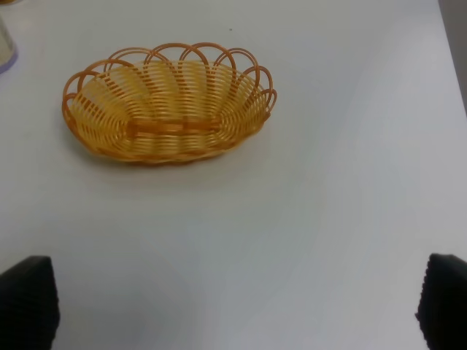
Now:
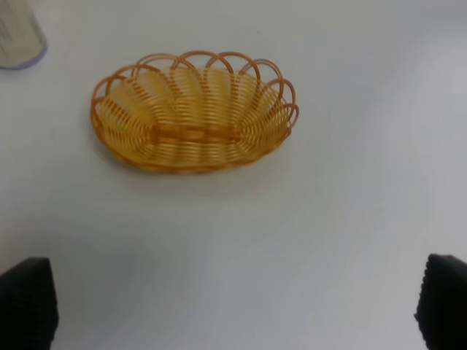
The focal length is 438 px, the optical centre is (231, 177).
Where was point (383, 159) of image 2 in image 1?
[365, 142]
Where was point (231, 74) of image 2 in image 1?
[206, 65]
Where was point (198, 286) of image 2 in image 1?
[184, 278]
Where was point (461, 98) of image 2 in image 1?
[436, 81]
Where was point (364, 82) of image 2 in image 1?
[339, 71]
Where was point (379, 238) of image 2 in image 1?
[367, 218]
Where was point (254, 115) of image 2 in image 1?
[232, 105]
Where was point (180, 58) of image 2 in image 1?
[153, 52]
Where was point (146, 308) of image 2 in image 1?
[130, 304]
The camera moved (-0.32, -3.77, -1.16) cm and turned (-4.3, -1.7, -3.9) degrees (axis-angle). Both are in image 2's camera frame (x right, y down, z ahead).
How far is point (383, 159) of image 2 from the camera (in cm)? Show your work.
Same point in image 1: (365, 142)
Lens distortion: small
Corrected for the turn = (365, 142) rotated by (4.3, 1.7, 3.9) degrees = (384, 118)
Shift in y = 118 - 159 = -41 px
Pixels from centre = 118 - 177 = -59 px
Depth = (focal length · move down - pixels from centre · move ahead) / shift = (438 · (-3.77) - (-59) · (-1.16)) / (-41) = (-1651.26 - 68.44) / (-41) = -1719.7 / (-41) = 41.9 cm
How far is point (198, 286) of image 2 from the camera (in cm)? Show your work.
Same point in image 1: (184, 278)
Lens distortion: small
Corrected for the turn = (184, 278) rotated by (4.3, 1.7, 3.9) degrees = (192, 241)
Shift in y = 241 - 286 = -45 px
Pixels from centre = 241 - 177 = 64 px
Depth = (focal length · move down - pixels from centre · move ahead) / shift = (438 · (-3.77) - 64 · (-1.16)) / (-45) = (-1651.26 - (-74.24)) / (-45) = -1577.02 / (-45) = 35.0 cm
